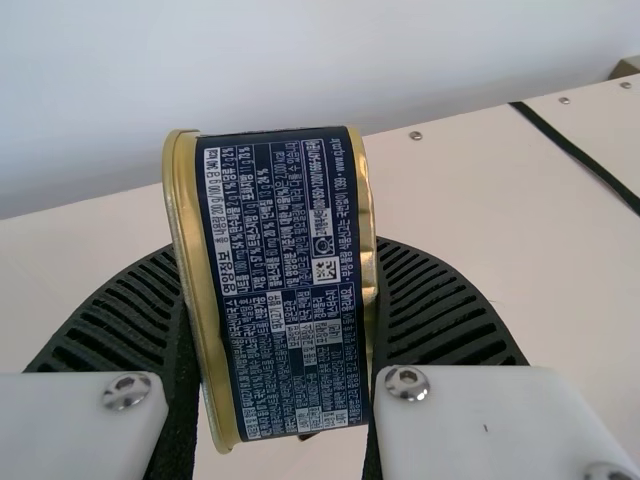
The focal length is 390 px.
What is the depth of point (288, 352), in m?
0.099
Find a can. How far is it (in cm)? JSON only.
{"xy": [285, 280], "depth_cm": 9.5}
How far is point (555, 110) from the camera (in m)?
0.506
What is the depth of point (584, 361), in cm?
30.1
